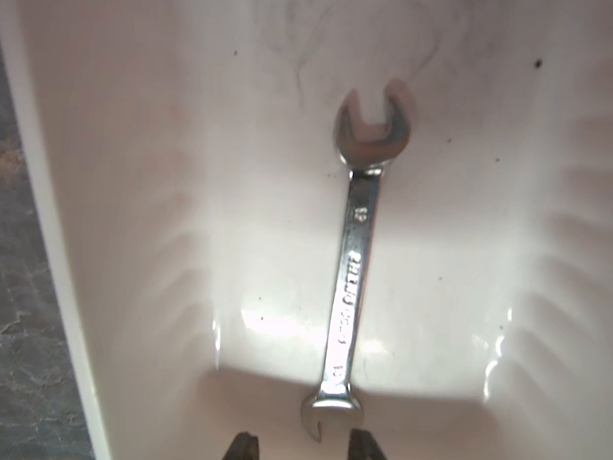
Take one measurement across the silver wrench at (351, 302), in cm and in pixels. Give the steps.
Actual size ≈ 12.4 cm
Opposite edges: (338, 414), (372, 125)
Apparent size = √((372 − 338)² + (414 − 125)²) = 291 px
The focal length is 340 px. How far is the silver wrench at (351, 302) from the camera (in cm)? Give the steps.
Depth = focal length × actual size / apparent size = 340 × 12.4 / 291 = 14.5 cm
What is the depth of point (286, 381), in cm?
16.9
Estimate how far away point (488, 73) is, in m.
0.119
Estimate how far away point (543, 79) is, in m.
0.118
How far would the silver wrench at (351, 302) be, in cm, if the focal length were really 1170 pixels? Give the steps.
Depth = focal length × actual size / apparent size = 1170 × 12.4 / 291 = 49.9 cm
